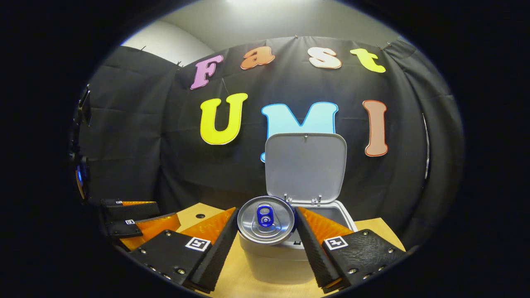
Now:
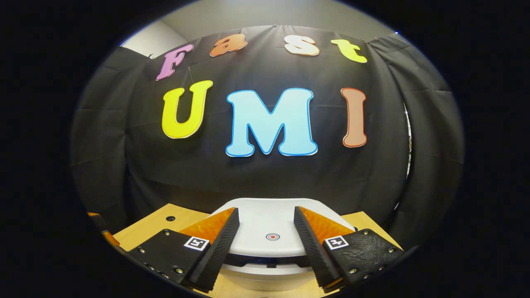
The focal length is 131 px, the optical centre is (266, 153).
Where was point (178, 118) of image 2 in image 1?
[216, 126]
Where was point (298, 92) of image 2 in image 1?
[325, 106]
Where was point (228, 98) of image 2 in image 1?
[263, 111]
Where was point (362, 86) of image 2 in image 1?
[383, 96]
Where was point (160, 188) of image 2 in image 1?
[193, 188]
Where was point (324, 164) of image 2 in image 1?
[347, 172]
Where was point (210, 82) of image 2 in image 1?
[245, 95]
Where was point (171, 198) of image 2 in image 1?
[202, 198]
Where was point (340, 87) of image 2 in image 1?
[362, 99]
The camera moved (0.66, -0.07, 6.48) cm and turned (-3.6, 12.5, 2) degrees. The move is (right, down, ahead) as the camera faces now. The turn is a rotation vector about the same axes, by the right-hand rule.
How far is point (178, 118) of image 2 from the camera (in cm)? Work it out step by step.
Match in image 1: (216, 126)
Lens distortion: too large to triangulate
Depth by eye ~ 47.7 cm
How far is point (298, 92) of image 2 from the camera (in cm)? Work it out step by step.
Match in image 1: (325, 106)
Lens distortion: too large to triangulate
Depth by eye ~ 44.0 cm
